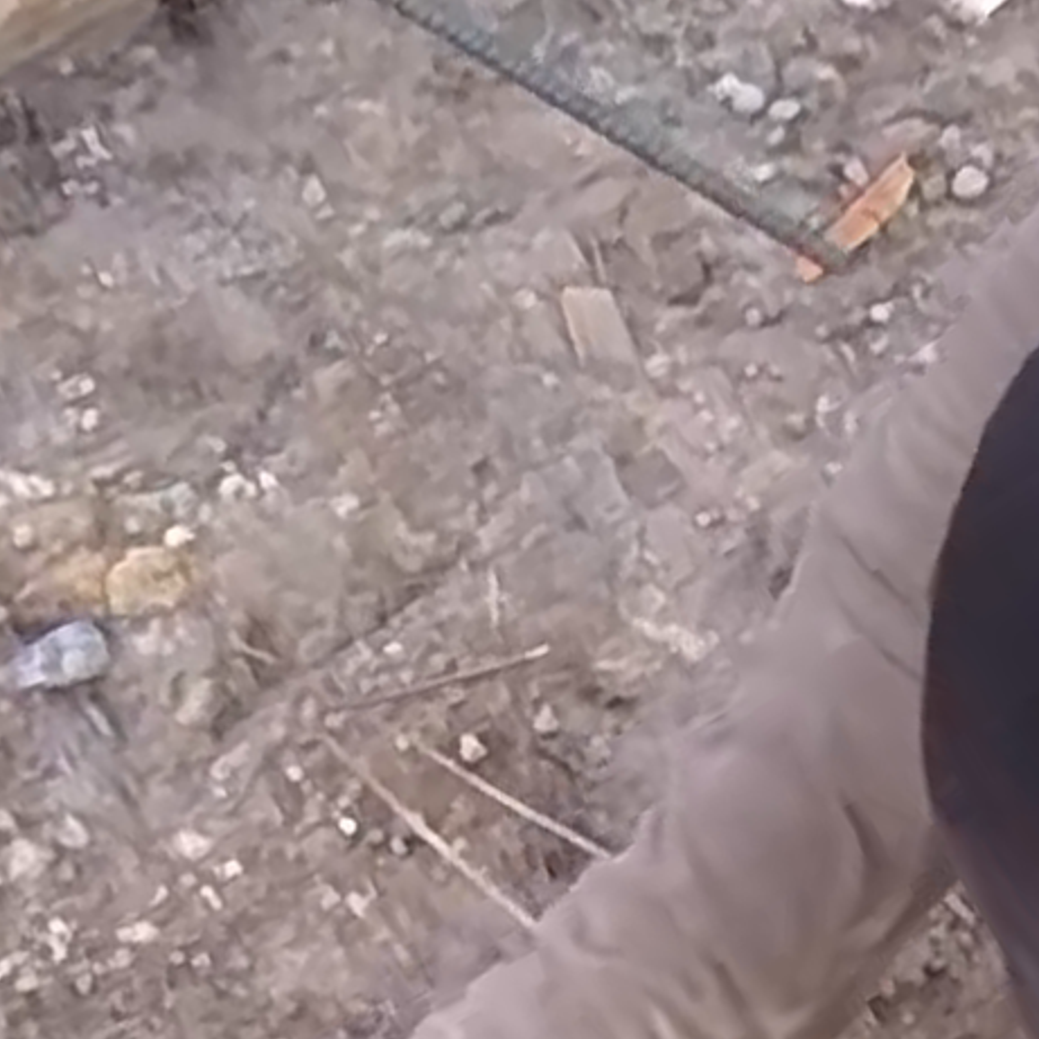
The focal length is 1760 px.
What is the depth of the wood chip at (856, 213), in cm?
79.8
